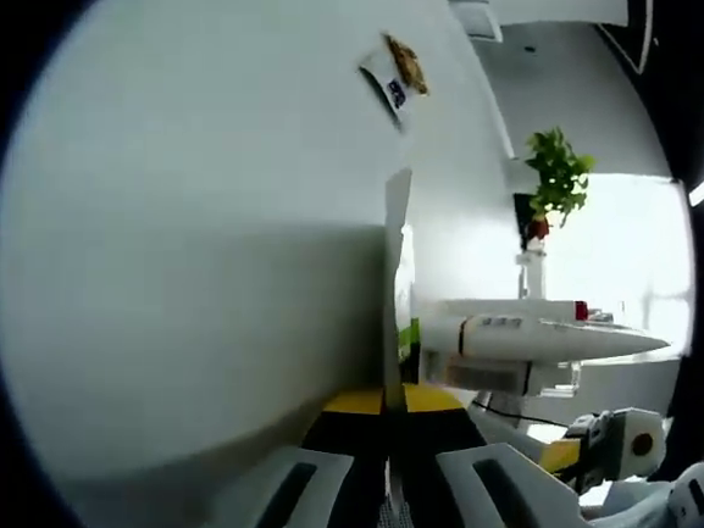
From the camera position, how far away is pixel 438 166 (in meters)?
0.223

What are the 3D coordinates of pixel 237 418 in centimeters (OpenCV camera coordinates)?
(-4.3, 5.4, 7.4)

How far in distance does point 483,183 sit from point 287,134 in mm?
401

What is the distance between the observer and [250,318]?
85 millimetres

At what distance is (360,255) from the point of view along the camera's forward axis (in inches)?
5.18

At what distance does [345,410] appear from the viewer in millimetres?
84

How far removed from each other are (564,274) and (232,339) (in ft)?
8.063

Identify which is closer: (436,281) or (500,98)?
(436,281)

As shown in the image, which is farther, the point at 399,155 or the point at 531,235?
the point at 531,235

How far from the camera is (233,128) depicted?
0.079 meters

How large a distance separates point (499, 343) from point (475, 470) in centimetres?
11.5

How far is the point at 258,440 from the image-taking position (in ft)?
0.256

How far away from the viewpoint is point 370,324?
0.446 feet

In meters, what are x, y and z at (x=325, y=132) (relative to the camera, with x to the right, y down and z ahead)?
(-0.015, -0.064, 0.114)

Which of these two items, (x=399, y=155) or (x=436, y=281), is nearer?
(x=399, y=155)

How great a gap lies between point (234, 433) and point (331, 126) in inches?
5.55

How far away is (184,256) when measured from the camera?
0.068 m
